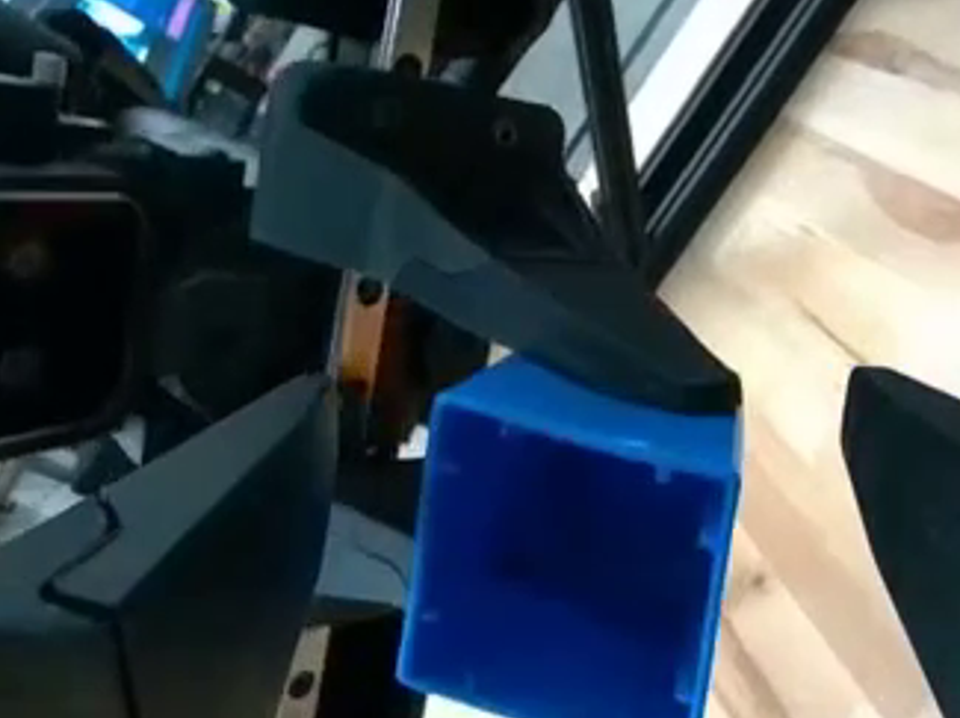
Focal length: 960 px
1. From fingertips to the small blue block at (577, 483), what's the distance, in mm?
13 mm
